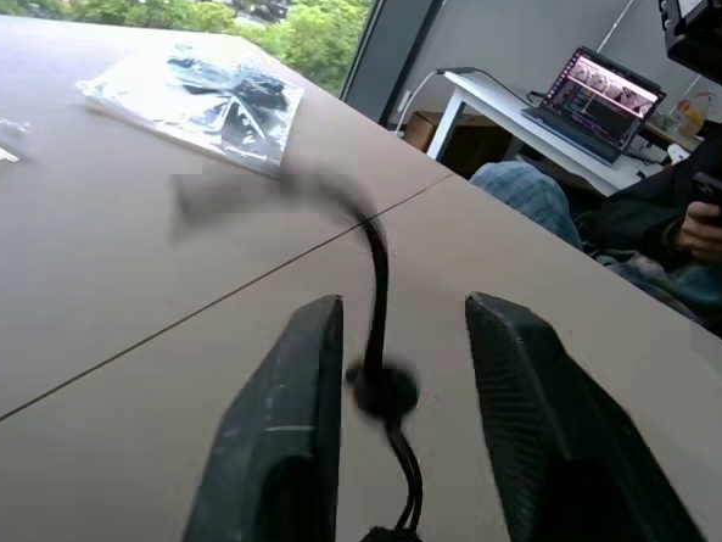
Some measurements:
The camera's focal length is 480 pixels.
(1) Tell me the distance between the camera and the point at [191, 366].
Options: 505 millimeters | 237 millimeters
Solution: 237 millimeters
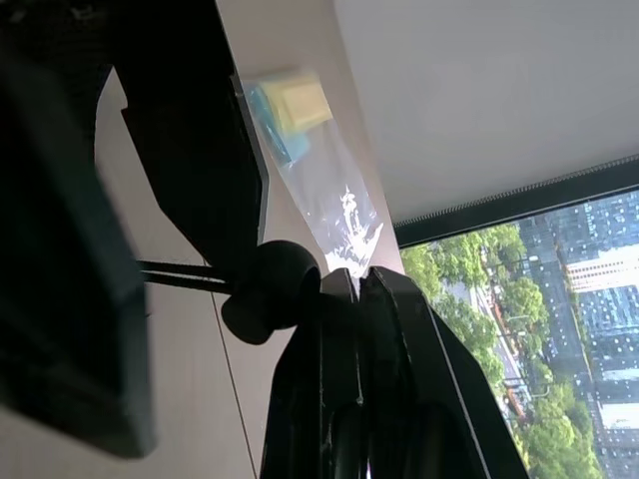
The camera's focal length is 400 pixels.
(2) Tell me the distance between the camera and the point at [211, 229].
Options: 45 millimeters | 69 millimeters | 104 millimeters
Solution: 104 millimeters
